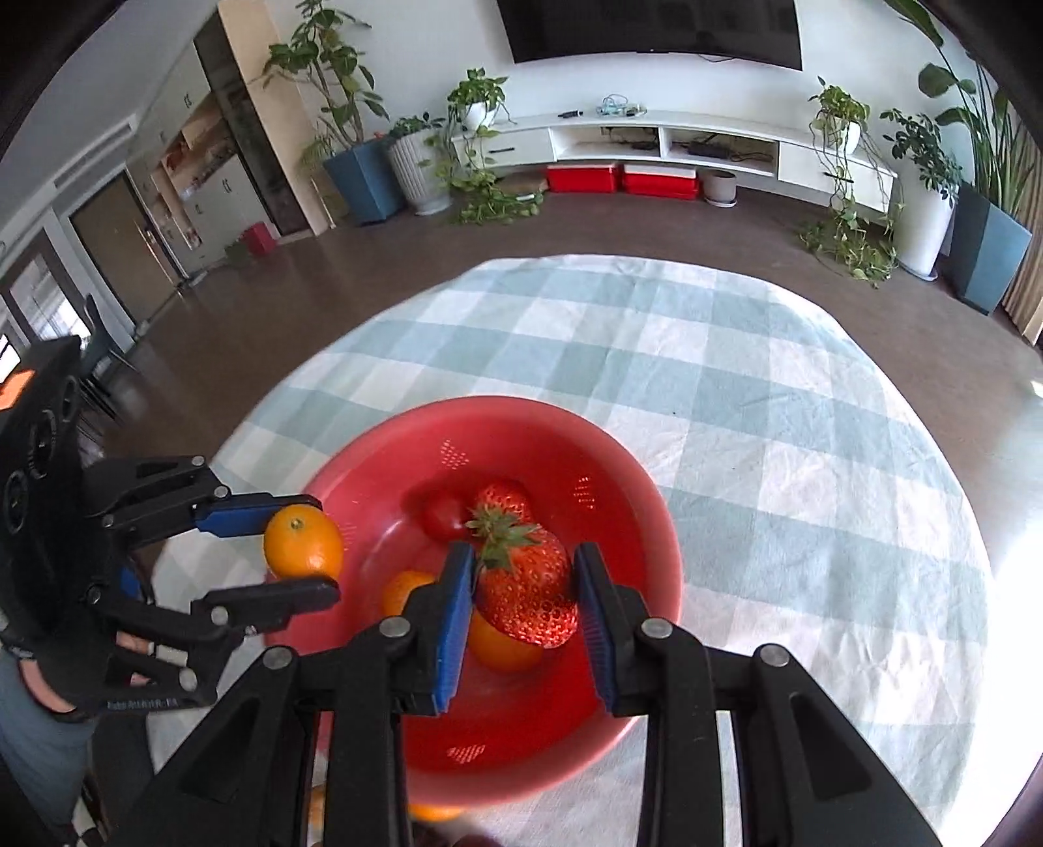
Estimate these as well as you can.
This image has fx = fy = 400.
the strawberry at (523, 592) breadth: 1.1 inches
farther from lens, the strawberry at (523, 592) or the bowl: the bowl
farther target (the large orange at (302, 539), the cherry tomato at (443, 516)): the cherry tomato
